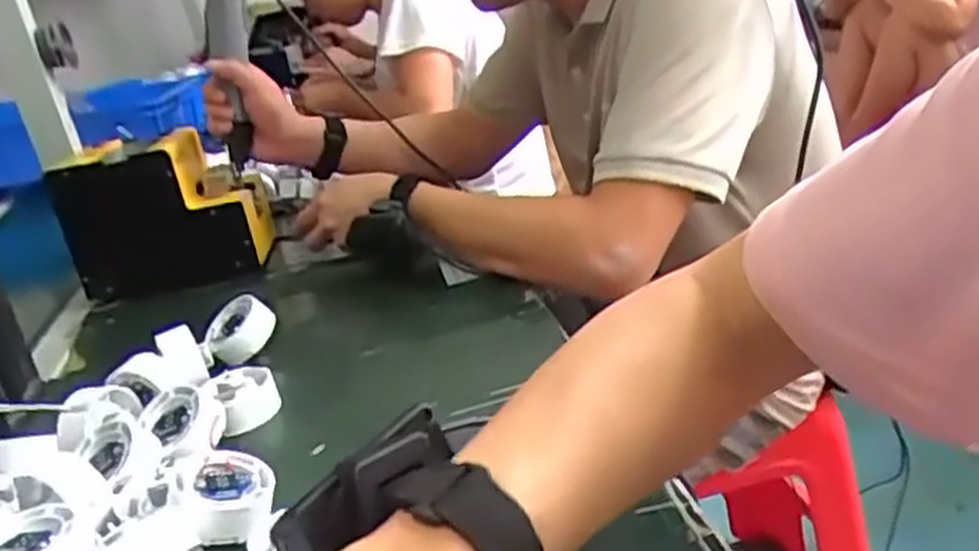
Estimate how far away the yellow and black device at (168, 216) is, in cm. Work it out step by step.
Edges: (64, 237), (264, 189)
Actual size ≈ 22.0 cm
Size in pixels = √((264 - 64)² + (237 - 189)²) = 206 px
Focal length ≈ 850 px
Depth = focal length × actual size / size in pixels = 850 × 22.0 / 206 = 90.8 cm
